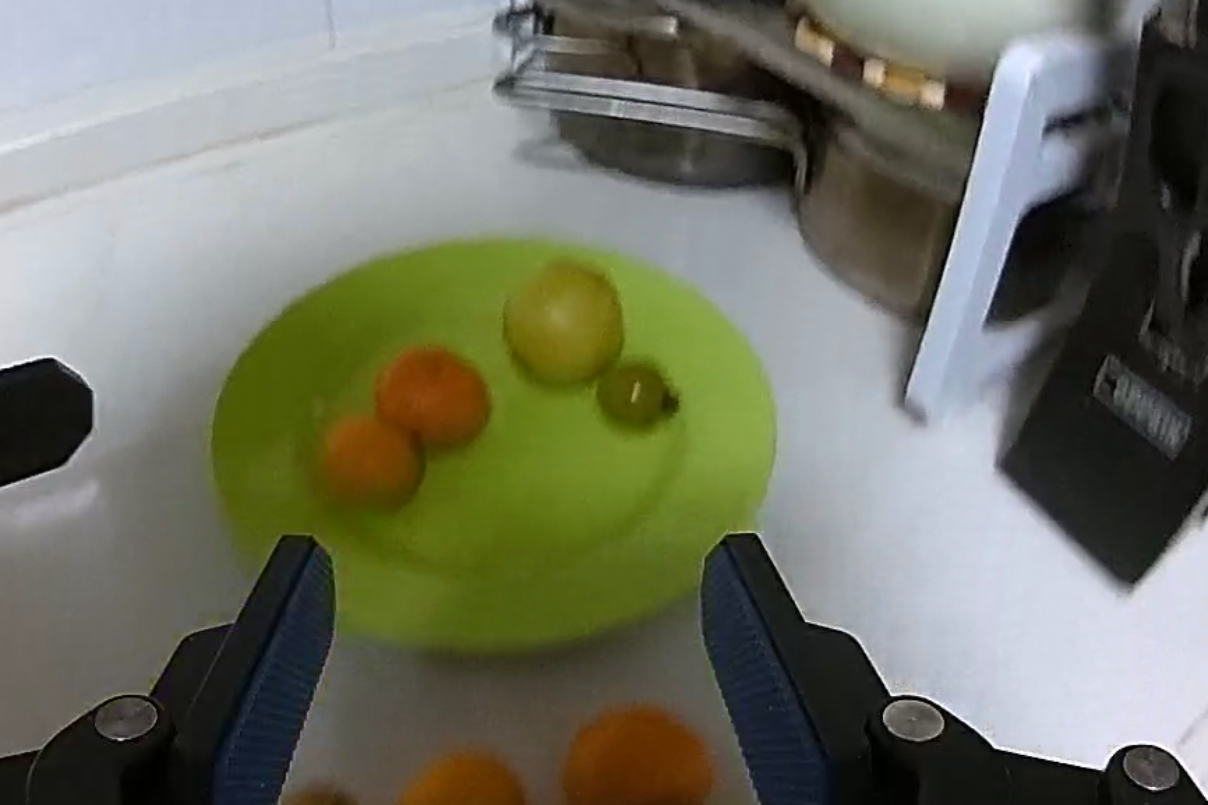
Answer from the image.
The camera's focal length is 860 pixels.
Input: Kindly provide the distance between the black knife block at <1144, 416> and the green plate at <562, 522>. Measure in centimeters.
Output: 21.9
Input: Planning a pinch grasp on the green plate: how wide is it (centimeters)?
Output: 21.6
